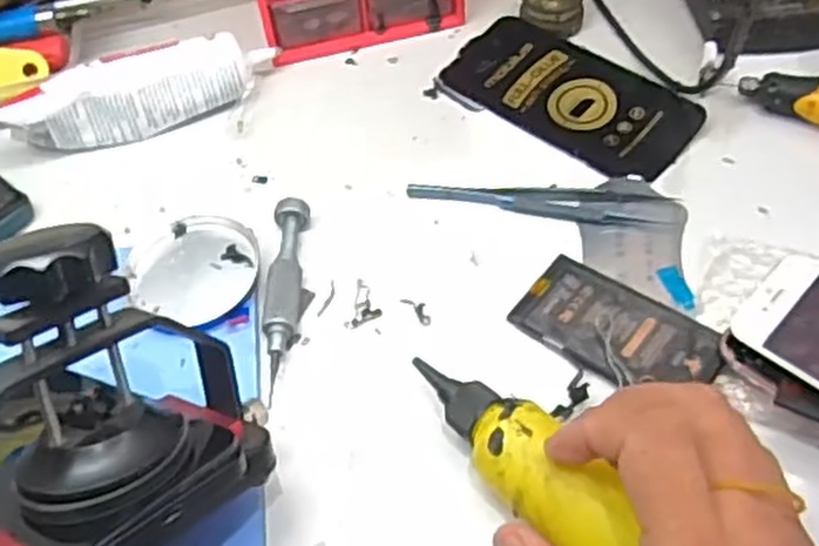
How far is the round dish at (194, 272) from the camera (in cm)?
40.9
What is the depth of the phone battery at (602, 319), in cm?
37.2
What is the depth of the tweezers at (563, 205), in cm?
42.8
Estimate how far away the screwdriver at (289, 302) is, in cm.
39.8
